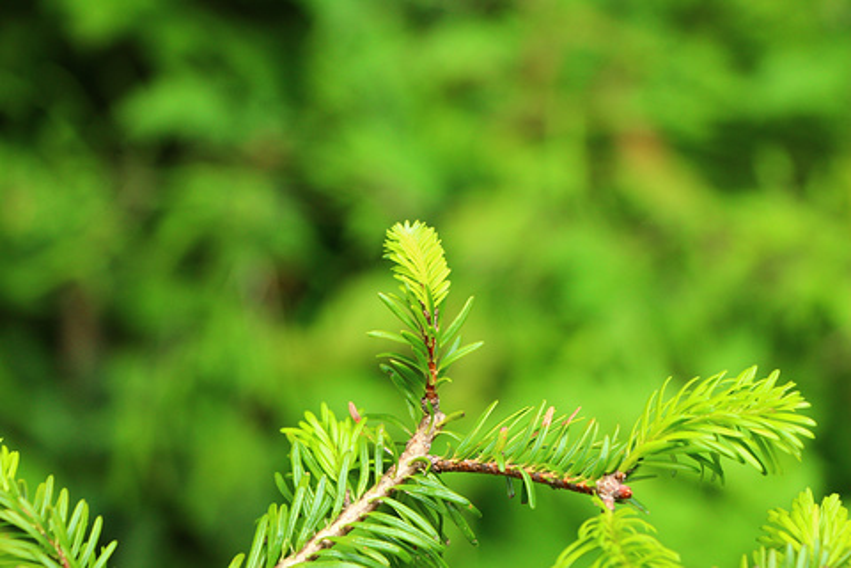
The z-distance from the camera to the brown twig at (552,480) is 0.39 m.
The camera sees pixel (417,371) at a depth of 0.42 m.
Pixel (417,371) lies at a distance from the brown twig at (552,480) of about 0.06 m.
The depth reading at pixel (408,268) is 0.41 m.
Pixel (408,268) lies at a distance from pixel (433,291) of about 0.01 m.
